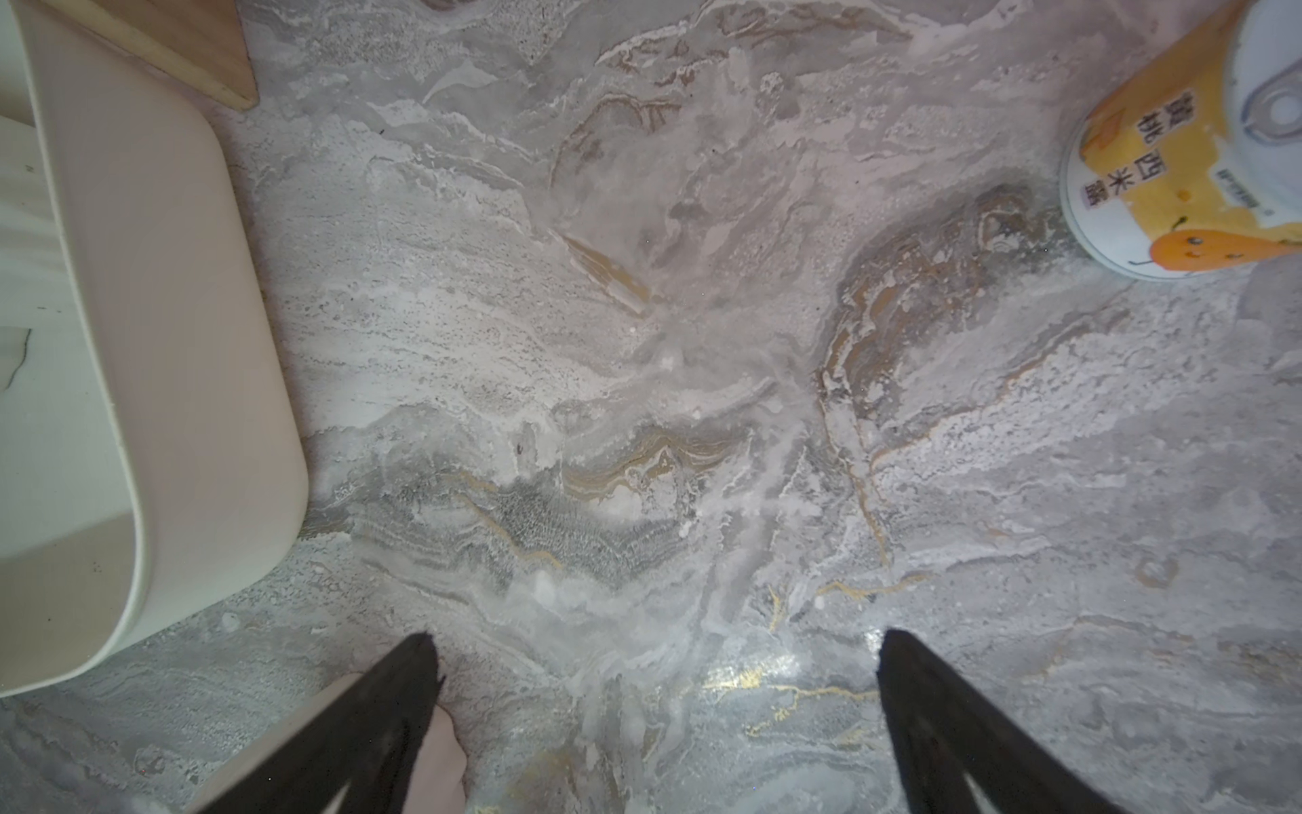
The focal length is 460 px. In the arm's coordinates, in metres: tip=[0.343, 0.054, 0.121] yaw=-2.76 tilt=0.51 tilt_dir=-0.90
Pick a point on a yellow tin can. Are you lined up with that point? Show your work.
Yellow tin can: pixel (1182, 162)
Going straight down, the gripper lands at: (693, 530)
Offset right in the image ≈ 0.147 m
Offset up in the image ≈ 0.118 m
Image right, in the arm's axes = (cos(yaw), sin(yaw)) = (cos(-2.76), sin(-2.76)) = (-0.928, -0.372)
Image up, in the arm's axes = (-sin(yaw), cos(yaw)) = (0.372, -0.928)
Move = offset right × image right + offset up × image up = 0.147 × (-0.928, -0.372) + 0.118 × (0.372, -0.928) = (-0.093, -0.164) m
Goal = tip + move = (0.343, 0.054) + (-0.093, -0.164) = (0.250, -0.110) m
Length of the move = √((-0.093)² + (-0.164)²) = 0.189 m
Lined up (within 0.02 m)? 0.189 ≥ 0.02, so no
